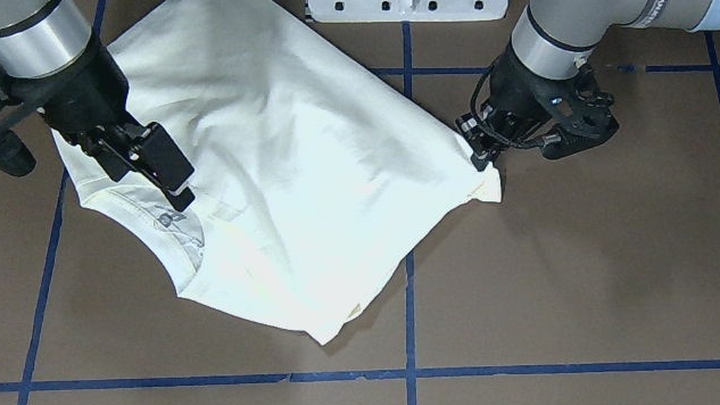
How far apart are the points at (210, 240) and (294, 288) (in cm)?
11.8
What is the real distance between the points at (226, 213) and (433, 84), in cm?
30.4
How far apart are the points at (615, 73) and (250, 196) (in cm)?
48.5
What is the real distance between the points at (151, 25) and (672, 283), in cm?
71.7
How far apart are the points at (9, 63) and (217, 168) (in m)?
0.330
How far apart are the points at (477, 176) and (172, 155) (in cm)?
35.7
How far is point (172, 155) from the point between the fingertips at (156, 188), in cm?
10.3
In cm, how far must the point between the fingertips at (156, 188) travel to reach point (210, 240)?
13.0
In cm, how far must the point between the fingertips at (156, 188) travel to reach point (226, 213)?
13.0
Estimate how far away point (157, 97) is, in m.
0.950
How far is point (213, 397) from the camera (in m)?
0.813
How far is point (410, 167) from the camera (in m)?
0.911
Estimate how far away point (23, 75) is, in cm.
59.6
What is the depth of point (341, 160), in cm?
91.9
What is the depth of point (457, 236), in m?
0.902
